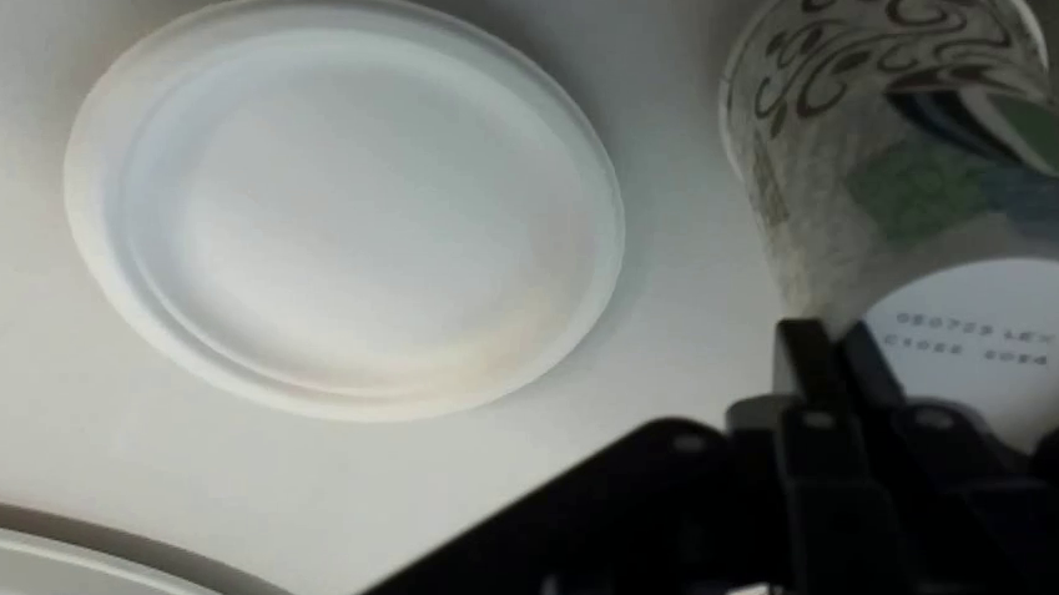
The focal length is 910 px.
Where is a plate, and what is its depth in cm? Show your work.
Location: (344, 210)
Edge pixels: (66, 206), (620, 206)
Apparent span = 620 − 66 = 554 px
Actual span ≈ 15.5 cm
Depth = focal length × actual span / apparent span = 910 × 15.5 / 554 = 25.5 cm
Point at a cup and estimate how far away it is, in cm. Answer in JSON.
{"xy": [943, 243], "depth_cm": 16.0}
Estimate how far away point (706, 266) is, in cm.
30.7
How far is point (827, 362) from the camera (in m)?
0.15
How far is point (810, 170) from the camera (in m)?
0.19
